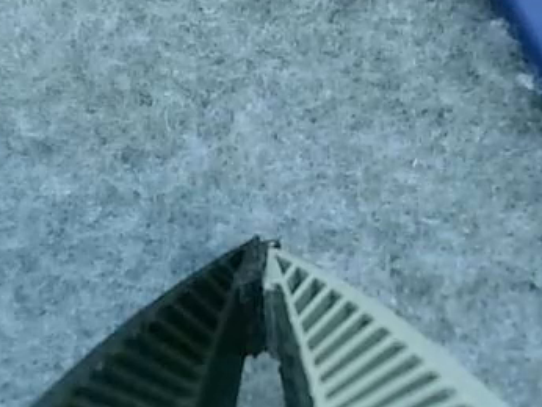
Input: Report the depth value at the grey-carpeted desk at [3, 110]. I need it in inches. Round it.
Output: It's roughly 5 inches from the lens.
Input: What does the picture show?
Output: A robot gripper's two ribbed fingers, one dark and one pale, meet at their tips above a fuzzy grey surface, with a bit of something blue in the top right corner.
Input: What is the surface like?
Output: Fuzzy, mottled grey, like felt or carpet
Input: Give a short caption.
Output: Ribbed gripper fingers, tips together
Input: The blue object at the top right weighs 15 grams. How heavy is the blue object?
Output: The blue object weighs 15 grams.
Input: Tell me the distance from the viewpoint to the spot at pixel [387, 147]. I need it in inches. Round it.
Output: It's about 5 inches away.
Input: Calculate the distance from the spot at pixel [298, 160] to the grey-carpeted desk at [3, 110]. I need it in inches. Round it.
Output: Estimated: 2 inches.
